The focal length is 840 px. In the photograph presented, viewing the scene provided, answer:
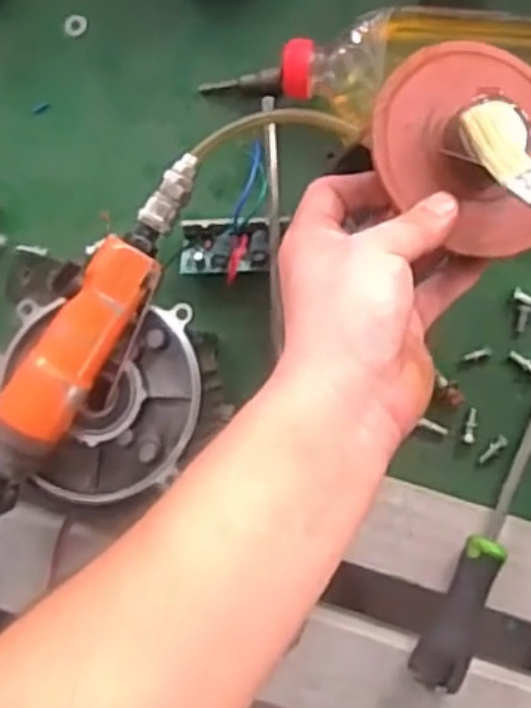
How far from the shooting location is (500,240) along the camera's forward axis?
1.354 feet

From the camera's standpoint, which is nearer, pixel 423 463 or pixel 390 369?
pixel 390 369

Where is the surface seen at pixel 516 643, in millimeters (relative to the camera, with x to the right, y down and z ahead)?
(369, 412, 1306)

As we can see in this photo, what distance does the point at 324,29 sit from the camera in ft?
2.053

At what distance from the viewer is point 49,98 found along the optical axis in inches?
24.91

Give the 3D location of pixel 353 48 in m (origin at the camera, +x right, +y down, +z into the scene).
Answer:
(0.059, -0.205, 0.537)

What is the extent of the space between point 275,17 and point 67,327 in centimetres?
30.6

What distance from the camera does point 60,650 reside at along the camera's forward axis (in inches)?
12.85

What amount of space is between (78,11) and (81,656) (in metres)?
0.485

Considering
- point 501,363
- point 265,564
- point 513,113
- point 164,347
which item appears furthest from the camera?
point 501,363

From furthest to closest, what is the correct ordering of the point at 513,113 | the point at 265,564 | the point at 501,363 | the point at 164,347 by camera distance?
the point at 501,363
the point at 164,347
the point at 513,113
the point at 265,564

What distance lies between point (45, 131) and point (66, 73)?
0.157 ft

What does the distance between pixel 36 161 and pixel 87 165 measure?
1.64 inches

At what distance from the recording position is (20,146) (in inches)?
25.02

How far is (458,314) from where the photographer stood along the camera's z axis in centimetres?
60.0

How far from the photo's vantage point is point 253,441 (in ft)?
1.142

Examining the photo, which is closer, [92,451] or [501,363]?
[92,451]

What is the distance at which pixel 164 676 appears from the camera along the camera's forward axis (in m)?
0.324

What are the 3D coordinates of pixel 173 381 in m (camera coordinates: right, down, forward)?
(-0.055, 0.014, 0.524)

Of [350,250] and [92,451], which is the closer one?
[350,250]

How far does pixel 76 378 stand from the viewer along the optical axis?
495mm

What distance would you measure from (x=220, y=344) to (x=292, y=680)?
0.776 feet

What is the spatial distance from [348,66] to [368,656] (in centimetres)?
40.3
